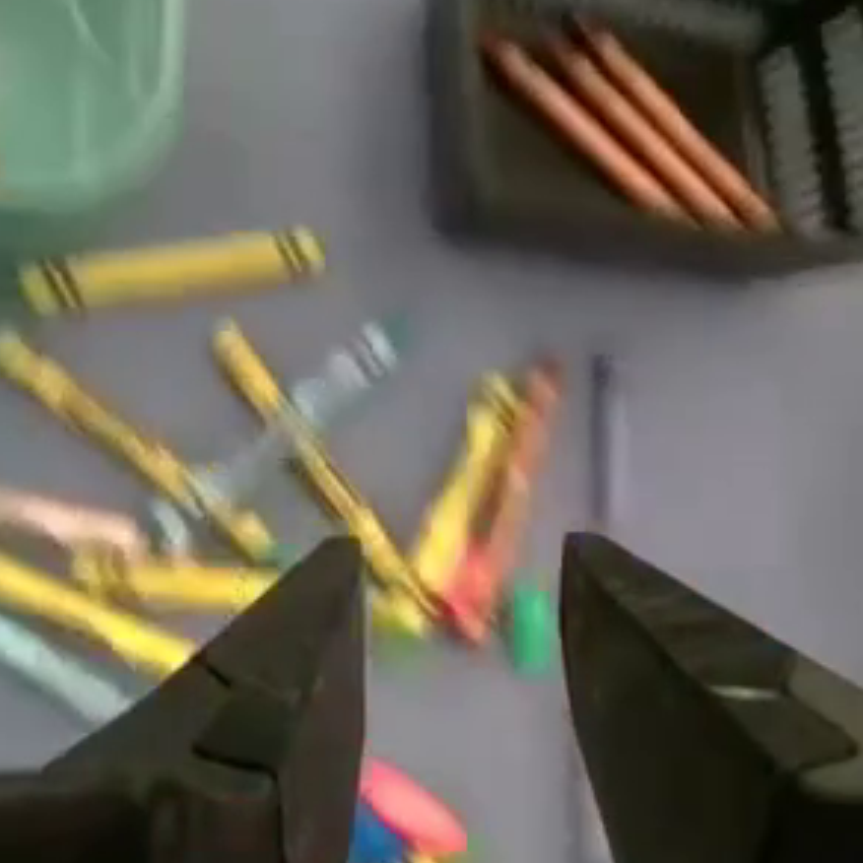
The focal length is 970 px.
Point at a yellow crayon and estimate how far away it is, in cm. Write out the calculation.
Pixel: (93, 279)
Edge pixels: (25, 291), (321, 248)
Size in pixels = √((321 − 25)² + (291 − 248)²) = 299 px
Real size ≈ 7.7 cm
Depth = focal length × real size / size in pixels = 970 × 7.7 / 299 = 25.0 cm
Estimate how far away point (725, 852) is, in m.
0.07
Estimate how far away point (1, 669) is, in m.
0.22
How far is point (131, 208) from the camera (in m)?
0.25
